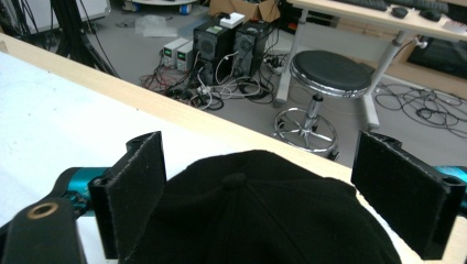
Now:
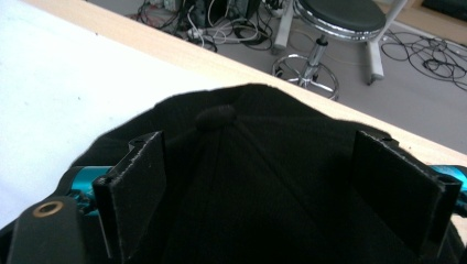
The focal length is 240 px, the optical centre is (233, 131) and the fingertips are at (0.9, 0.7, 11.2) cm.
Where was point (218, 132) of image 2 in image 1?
[236, 190]
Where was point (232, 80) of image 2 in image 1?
[240, 142]
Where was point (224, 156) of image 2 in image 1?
[238, 206]
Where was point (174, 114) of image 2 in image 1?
[202, 175]
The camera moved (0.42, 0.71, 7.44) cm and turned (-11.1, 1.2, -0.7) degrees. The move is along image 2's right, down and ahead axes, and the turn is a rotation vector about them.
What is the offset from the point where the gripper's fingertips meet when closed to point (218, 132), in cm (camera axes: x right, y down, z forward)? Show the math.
In image 1: (236, 190)
Lens distortion: small, but the parallax is too slight for a reliable depth
Depth by eye ≈ 13.1 cm
Right of the camera = (x - centre x) * depth / focal length = (218 - 233) * 13.1 / 240 = -0.8 cm
Down from the camera = (y - centre y) * depth / focal length = (132 - 131) * 13.1 / 240 = 0.1 cm
Offset = (right, down, depth) - fingertips = (-0.8, 0.1, 13.1) - (0.9, 0.7, 11.2) = (-1.7, -0.6, 1.9) cm
Is that point where the fingertips would close? no
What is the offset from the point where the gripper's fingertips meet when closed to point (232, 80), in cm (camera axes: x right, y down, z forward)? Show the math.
In image 1: (240, 142)
Lens distortion: small
With the camera's turn undone = (240, 142) rotated by (11.1, -1.2, 0.7) degrees = (235, 95)
Disparity in y = 95 - 80 = 15 px
Pixels from centre = 95 - 131 = -36 px
Depth = (focal length * move down - pixels from centre * move ahead) / disparity = (240 * 0.71 - (-36) * 7.44) / 15 = (170.4 - (-267.84)) / 15 = 438.24 / 15 = 29.2 cm
Right of the camera = (x - centre x) * depth / focal length = (232 - 233) * 29.2 / 240 = -0.1 cm
Down from the camera = (y - centre y) * depth / focal length = (80 - 131) * 29.2 / 240 = -6.2 cm
Offset = (right, down, depth) - fingertips = (-0.1, -6.2, 29.2) - (0.9, 0.7, 11.2) = (-1.0, -6.9, 18.0) cm
Is that point where the fingertips would close? no
